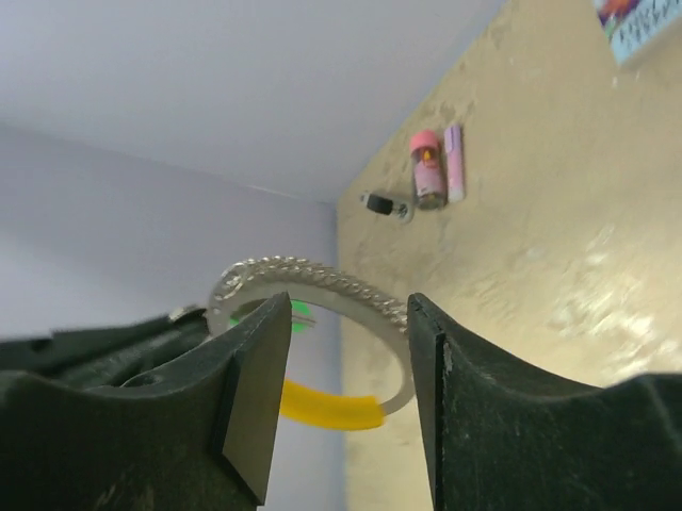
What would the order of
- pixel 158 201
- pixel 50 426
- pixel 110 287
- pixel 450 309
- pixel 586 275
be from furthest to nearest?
pixel 158 201 > pixel 110 287 > pixel 450 309 > pixel 586 275 > pixel 50 426

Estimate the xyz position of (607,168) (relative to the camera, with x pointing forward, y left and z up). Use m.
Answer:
(0.397, -0.249, 0.089)

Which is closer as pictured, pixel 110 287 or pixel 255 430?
pixel 255 430

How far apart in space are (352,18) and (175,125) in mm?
386

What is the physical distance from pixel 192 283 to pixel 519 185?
1.981 feet

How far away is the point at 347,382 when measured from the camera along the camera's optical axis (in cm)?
81.1

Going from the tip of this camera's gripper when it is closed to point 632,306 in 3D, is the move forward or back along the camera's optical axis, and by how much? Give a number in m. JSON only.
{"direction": "forward", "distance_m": 0.208}

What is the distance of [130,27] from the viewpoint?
0.594 meters

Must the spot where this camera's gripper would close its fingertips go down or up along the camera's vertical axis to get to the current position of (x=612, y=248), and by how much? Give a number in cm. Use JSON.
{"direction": "up", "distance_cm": 2.7}

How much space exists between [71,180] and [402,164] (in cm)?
61.3

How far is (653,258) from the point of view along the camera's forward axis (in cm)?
34.7

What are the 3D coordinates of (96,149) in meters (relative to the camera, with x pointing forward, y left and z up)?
(0.817, 0.497, 0.220)

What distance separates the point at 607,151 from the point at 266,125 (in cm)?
57.4

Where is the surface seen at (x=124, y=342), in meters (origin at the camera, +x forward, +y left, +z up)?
(0.206, 0.111, -0.040)

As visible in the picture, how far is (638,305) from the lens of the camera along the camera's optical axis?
35.3cm

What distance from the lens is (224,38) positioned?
24.27 inches

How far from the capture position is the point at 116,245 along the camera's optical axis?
766 millimetres

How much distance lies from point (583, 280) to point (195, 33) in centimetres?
60.9

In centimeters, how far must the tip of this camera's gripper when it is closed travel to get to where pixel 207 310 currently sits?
9.5

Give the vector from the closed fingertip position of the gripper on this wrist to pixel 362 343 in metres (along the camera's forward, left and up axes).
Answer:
(0.631, -0.029, -0.137)

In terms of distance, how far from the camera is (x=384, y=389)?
2.269 feet

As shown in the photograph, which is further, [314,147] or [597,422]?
[314,147]

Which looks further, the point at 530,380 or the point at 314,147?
the point at 314,147

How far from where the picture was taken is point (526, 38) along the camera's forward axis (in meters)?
0.518

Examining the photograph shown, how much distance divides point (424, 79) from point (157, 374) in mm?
710

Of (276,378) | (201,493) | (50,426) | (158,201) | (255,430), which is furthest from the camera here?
(158,201)

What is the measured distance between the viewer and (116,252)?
2.495 feet
